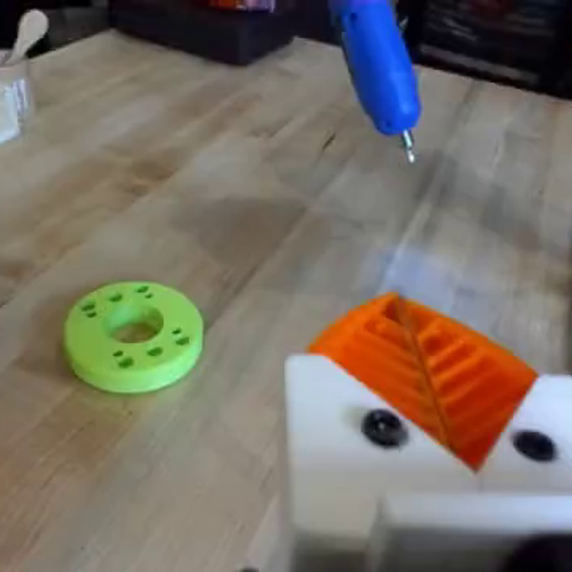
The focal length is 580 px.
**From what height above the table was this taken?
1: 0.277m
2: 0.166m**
1

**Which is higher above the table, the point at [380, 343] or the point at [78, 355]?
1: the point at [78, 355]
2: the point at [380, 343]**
2

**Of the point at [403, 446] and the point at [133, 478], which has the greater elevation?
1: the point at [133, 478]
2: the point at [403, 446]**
2

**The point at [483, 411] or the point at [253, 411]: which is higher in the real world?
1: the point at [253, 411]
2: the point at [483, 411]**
2

